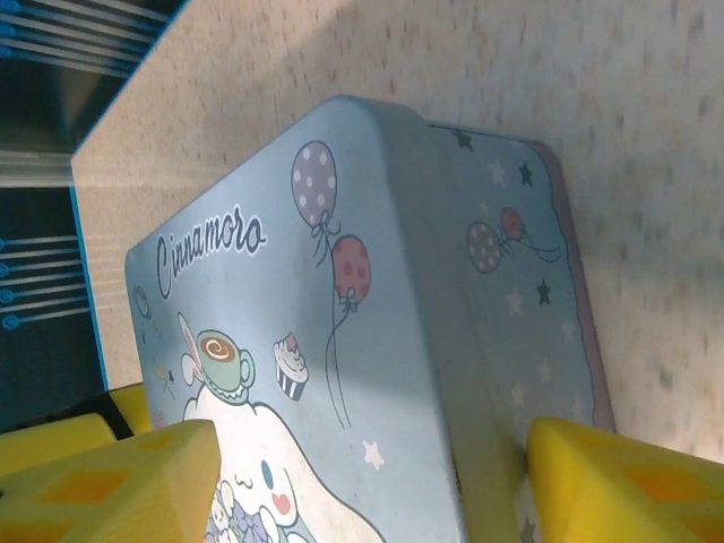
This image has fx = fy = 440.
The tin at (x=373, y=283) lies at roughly 8.5 centimetres from the camera.
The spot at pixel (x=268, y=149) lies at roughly 10.6 centimetres from the camera.
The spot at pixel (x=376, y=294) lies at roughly 8.5 centimetres from the camera.
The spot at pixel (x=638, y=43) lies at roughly 11.0 centimetres from the camera.
